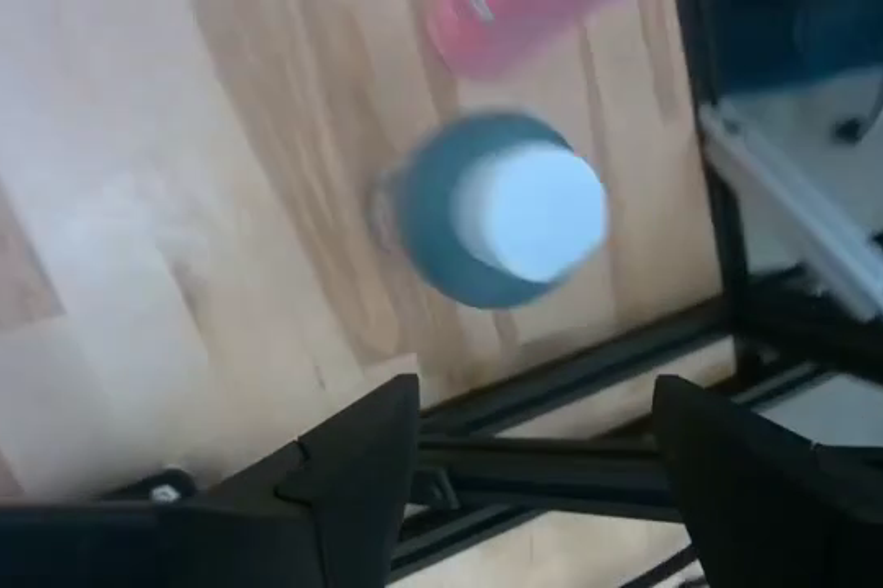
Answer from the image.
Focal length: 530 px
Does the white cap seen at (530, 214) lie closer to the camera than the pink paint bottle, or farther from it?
closer
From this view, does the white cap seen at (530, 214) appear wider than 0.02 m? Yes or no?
yes
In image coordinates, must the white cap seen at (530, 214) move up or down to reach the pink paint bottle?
up
